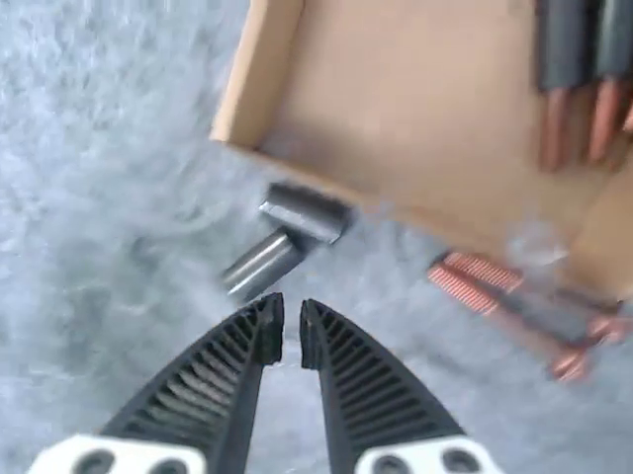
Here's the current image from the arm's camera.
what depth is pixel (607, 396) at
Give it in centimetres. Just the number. 19.2
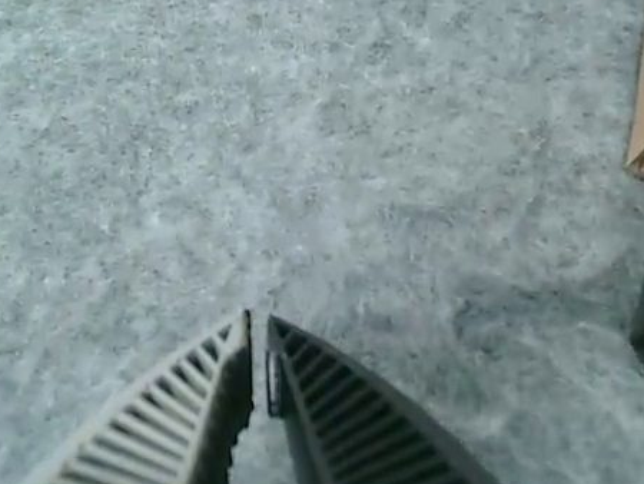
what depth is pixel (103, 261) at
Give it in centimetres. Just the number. 19.2
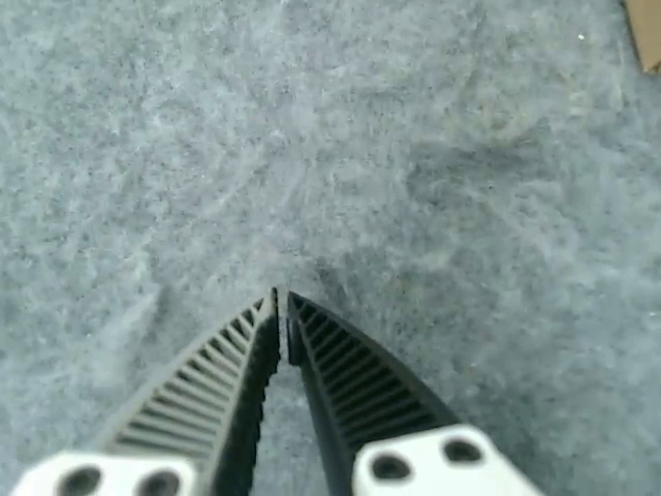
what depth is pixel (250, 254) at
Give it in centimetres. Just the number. 14.5
